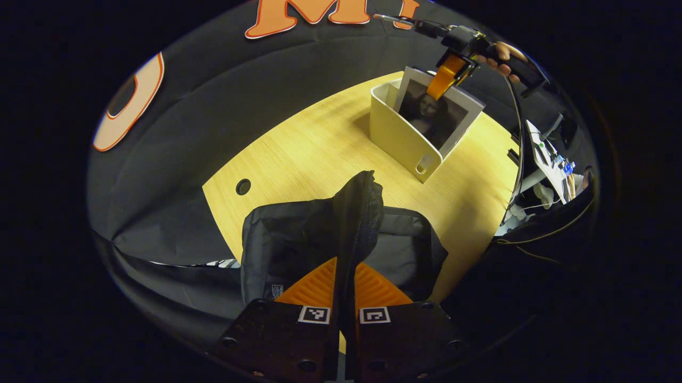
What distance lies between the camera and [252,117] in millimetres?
417

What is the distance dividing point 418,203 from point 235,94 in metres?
0.579

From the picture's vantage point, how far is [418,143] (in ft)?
1.083

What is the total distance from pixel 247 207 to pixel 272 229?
16.0 cm

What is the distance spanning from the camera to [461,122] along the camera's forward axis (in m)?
0.237

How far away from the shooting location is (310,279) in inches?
4.06

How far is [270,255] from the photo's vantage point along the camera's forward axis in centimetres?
31.2

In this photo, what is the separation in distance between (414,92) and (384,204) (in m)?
0.306

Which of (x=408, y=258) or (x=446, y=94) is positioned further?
(x=408, y=258)

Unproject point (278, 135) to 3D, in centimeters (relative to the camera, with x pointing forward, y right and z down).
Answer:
(52.3, -21.0, -22.9)

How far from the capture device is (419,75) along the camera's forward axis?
22.5 cm

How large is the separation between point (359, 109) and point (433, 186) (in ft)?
1.270

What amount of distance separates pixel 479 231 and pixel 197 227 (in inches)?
40.86

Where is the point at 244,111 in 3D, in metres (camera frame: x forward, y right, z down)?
(0.377, -0.276, -0.271)

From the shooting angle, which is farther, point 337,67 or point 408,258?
point 337,67

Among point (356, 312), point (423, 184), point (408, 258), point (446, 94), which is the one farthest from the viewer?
point (423, 184)

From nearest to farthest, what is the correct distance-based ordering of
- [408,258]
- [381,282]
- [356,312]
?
[356,312] < [381,282] < [408,258]

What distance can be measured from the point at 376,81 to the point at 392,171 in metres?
0.531

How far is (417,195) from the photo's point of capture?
41.6cm

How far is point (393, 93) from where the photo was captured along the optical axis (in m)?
0.352

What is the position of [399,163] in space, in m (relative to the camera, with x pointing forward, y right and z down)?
(0.451, 0.167, -0.102)

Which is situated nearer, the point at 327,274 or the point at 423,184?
the point at 327,274

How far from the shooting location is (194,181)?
0.429 metres
